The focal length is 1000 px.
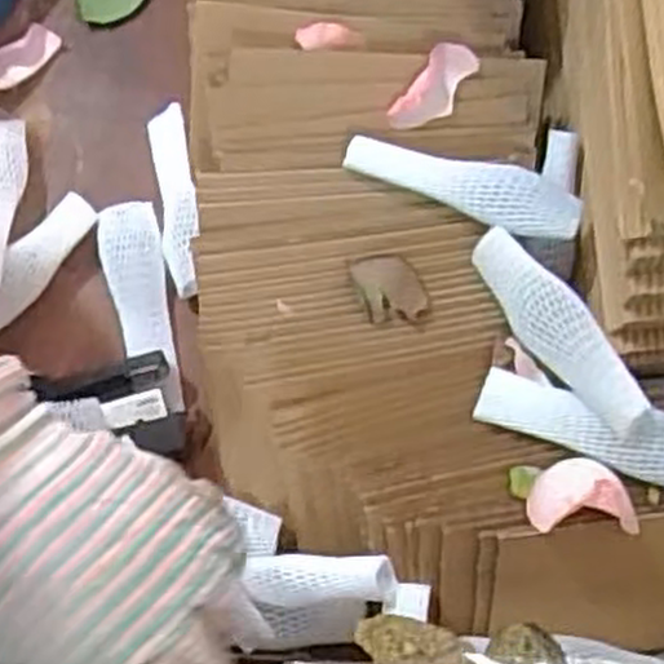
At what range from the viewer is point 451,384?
1.324ft

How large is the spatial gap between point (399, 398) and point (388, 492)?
0.130 ft

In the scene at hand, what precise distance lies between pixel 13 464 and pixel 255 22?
0.248 metres

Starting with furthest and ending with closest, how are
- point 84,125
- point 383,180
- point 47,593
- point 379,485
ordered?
1. point 84,125
2. point 383,180
3. point 379,485
4. point 47,593

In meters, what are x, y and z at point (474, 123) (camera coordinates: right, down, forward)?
(0.063, -0.092, 0.447)

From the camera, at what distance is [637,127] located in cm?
34.4

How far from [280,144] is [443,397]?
0.438 ft

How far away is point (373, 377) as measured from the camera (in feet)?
1.332

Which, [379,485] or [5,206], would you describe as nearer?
[379,485]

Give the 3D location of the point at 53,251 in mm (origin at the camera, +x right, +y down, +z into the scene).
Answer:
(-131, -38, 468)

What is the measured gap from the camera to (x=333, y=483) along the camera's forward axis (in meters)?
0.393

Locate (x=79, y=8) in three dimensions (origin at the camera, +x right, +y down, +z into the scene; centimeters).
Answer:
(-12.9, -16.5, 51.3)

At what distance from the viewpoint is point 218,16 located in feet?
1.507

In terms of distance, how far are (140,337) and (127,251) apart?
4.3cm

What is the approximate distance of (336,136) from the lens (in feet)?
1.444

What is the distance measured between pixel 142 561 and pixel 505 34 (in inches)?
11.77

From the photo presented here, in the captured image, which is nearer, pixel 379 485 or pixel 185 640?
pixel 185 640

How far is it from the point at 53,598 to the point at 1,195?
0.250 metres

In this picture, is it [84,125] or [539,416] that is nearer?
[539,416]

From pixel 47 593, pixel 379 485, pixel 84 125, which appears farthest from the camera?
pixel 84 125

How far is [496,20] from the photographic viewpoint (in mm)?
461

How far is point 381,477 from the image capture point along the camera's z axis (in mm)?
390

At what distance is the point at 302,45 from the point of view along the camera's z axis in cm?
44.9
